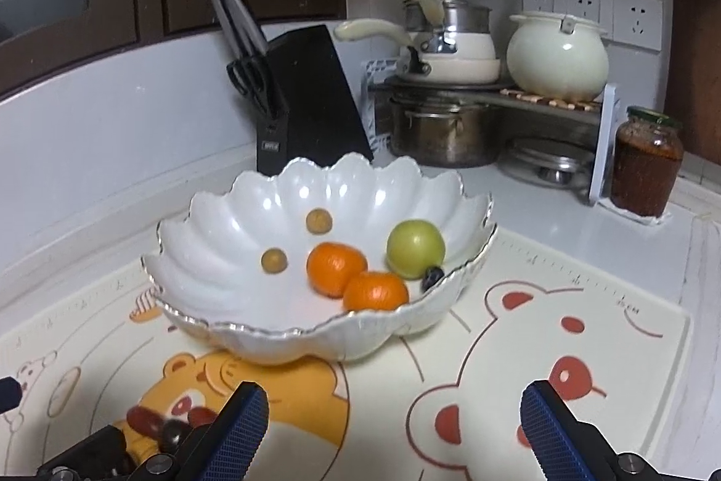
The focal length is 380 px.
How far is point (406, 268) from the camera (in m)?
0.303
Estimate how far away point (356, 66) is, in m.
0.557
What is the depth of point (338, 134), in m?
0.513
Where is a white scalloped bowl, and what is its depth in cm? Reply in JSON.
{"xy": [215, 292], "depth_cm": 29.8}
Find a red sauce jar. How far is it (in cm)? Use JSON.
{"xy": [646, 145], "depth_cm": 38.7}
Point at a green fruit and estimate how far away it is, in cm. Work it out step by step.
Pixel: (417, 248)
Opposite edges: (415, 219), (415, 279)
Apparent size = 279 − 219 = 60 px
Actual size ≈ 4.7 cm
Depth = focal length × actual size / apparent size = 380 × 4.7 / 60 = 29.8 cm
